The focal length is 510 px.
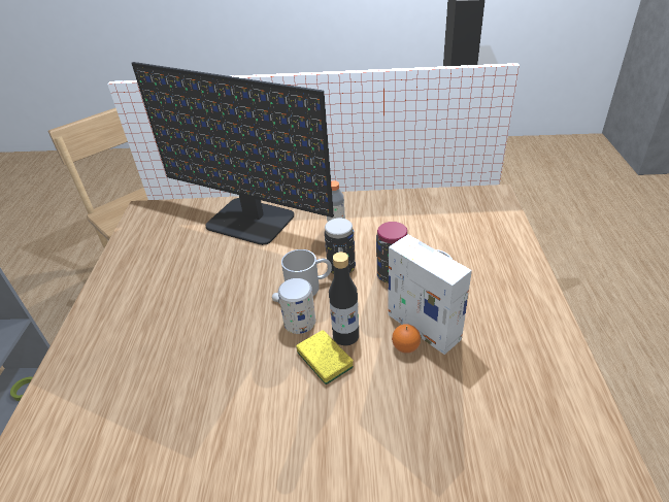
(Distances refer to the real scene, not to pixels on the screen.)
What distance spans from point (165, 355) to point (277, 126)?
590 mm

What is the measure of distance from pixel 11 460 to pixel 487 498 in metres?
0.863

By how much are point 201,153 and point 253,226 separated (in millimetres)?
244

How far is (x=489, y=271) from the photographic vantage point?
1.288 metres

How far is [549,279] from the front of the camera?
1.250 meters

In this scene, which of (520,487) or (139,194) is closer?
(520,487)

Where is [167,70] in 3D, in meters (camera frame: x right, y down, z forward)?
(-0.417, -0.451, 1.307)

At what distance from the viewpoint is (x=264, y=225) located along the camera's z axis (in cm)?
148.4

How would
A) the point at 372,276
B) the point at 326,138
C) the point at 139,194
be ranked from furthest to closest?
1. the point at 139,194
2. the point at 372,276
3. the point at 326,138

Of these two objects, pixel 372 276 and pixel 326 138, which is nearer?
pixel 326 138

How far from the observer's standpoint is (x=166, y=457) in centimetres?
95.9

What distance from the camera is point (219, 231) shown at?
147.6 centimetres

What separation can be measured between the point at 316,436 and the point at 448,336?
0.335 meters

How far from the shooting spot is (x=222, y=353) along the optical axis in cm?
114.1

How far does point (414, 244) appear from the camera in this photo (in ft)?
3.493

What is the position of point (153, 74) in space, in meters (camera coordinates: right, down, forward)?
(-0.463, -0.450, 1.338)

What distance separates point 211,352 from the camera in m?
1.145
